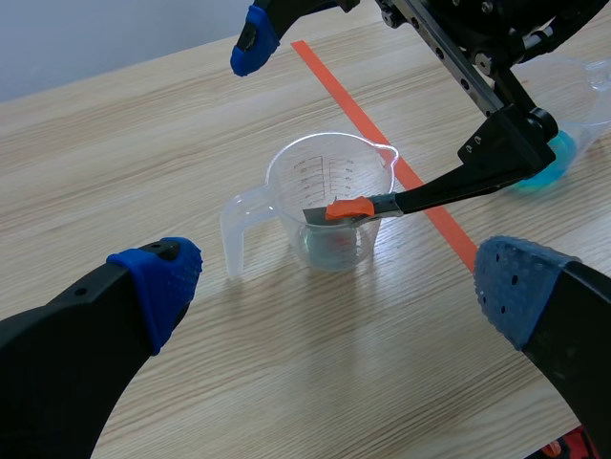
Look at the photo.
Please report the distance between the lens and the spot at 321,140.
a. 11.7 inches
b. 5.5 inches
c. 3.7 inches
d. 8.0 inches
a
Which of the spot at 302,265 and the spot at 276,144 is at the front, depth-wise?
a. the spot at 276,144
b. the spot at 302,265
b
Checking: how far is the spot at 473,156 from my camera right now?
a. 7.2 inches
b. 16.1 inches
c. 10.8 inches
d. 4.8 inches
a
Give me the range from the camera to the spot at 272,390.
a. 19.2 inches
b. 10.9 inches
b
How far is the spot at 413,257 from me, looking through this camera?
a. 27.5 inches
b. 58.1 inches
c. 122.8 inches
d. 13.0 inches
d
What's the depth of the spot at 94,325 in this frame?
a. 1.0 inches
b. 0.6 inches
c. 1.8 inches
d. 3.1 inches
d
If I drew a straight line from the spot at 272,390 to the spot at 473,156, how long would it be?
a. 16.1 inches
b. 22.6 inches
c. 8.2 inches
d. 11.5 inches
c
